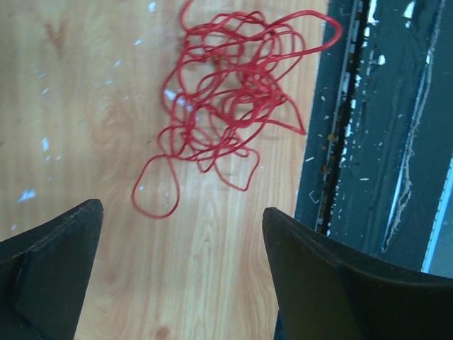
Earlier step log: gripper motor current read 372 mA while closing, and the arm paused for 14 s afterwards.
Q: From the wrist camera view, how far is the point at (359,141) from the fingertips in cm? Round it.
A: 21 centimetres.
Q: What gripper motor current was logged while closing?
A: 372 mA
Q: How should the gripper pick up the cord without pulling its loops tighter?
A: Pinch a loose outer loop and lift slowly
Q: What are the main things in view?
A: Tangled red cord, wooden surface, dark scuffed edge, two black gripper fingers
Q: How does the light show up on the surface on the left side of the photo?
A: It shows as scattered small, bright, bluish-white reflections on the glossy surface.
